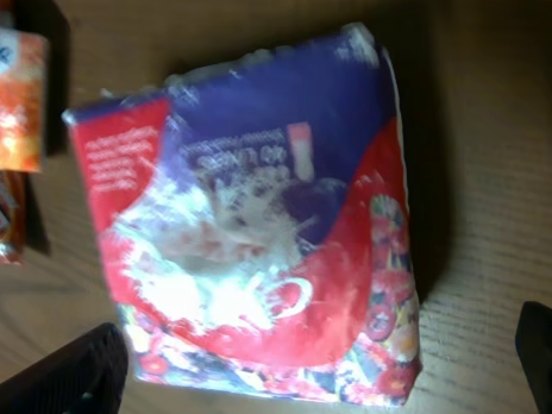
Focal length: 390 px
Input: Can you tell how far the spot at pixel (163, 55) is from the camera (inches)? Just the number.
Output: 7.8
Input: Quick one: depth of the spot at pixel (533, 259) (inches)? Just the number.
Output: 5.6
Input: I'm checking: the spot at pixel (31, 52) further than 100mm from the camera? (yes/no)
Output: Yes
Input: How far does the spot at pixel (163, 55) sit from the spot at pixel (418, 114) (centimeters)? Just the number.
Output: 12.9
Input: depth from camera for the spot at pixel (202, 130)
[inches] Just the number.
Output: 5.0
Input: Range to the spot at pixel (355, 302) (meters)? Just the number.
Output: 0.118
